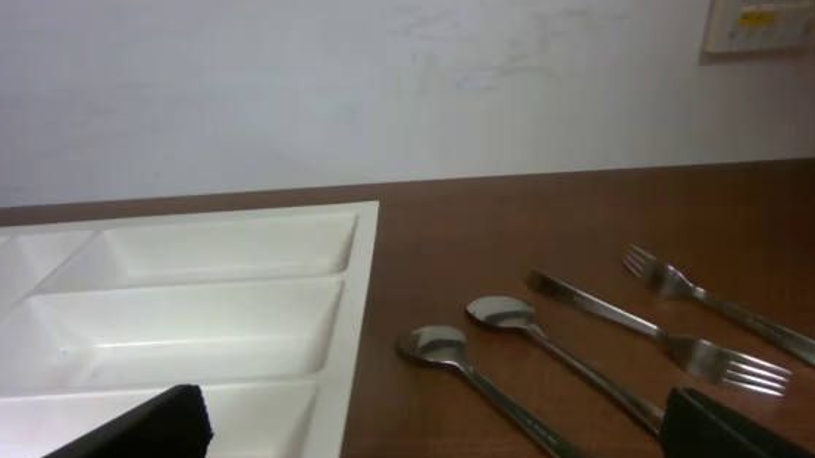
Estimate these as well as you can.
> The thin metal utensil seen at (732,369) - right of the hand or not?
Yep
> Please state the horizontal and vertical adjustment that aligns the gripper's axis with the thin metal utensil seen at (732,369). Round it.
Right 20 cm, down 14 cm
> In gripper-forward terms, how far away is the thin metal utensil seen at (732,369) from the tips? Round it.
Approximately 18 cm
